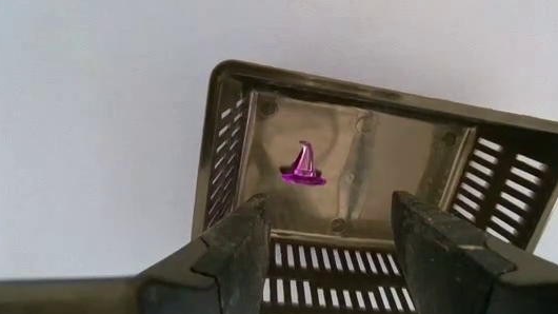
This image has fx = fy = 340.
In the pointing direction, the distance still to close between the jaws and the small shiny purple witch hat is 7.0 cm.
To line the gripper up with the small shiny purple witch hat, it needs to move 1.0 cm left.
